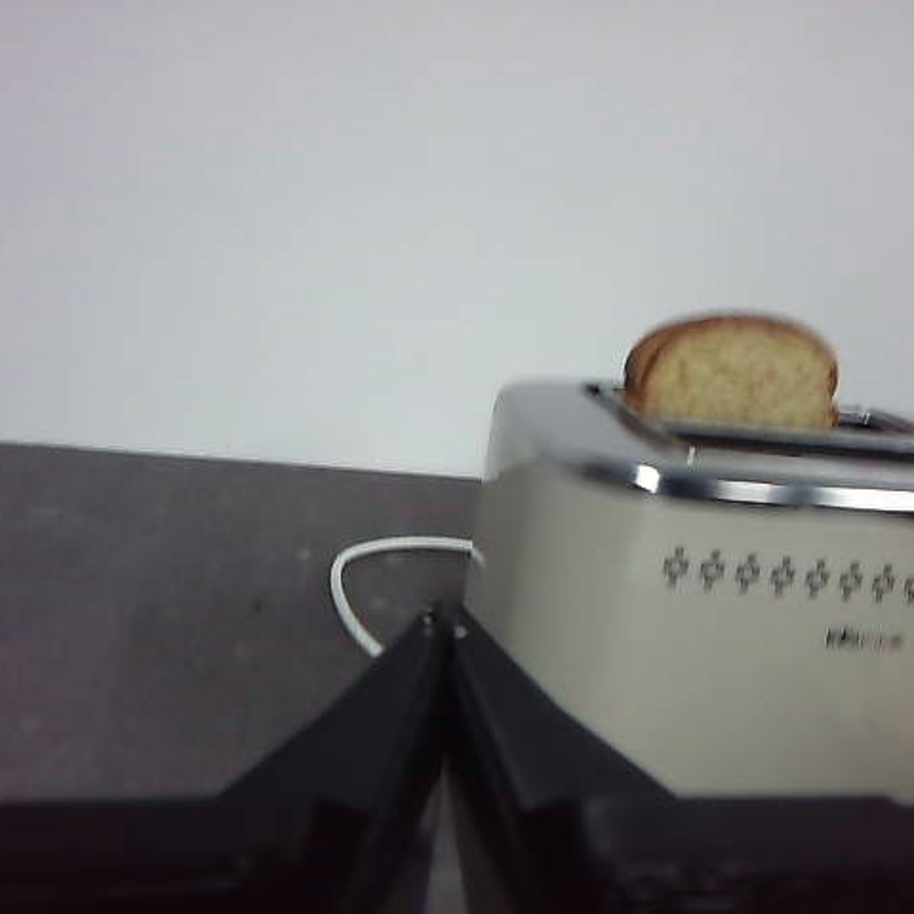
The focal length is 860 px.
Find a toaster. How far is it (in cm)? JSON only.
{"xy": [774, 610], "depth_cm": 32.2}
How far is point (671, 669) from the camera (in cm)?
32.8
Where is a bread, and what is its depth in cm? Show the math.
Position in the image: (743, 370)
Edges: (625, 364), (836, 374)
Apparent size = sqrt((836 - 625)^2 + (374 - 364)^2) = 211 px
Real size ≈ 9.9 cm
Distance = focal length * real size / apparent size = 860 * 9.9 / 211 = 40.4 cm
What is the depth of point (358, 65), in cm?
69.8
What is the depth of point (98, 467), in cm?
74.8
